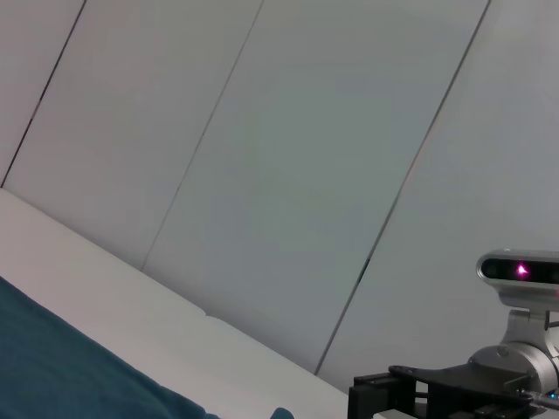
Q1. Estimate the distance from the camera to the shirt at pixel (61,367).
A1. ~18.6 inches

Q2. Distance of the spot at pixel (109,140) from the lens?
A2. ~41.2 inches

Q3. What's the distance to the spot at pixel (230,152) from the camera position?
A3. ~37.5 inches

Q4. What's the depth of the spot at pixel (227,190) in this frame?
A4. ~37.3 inches

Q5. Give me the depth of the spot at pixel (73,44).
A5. ~43.1 inches

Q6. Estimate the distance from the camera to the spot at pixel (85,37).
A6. ~42.7 inches

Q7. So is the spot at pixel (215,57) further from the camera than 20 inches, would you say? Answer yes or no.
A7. yes

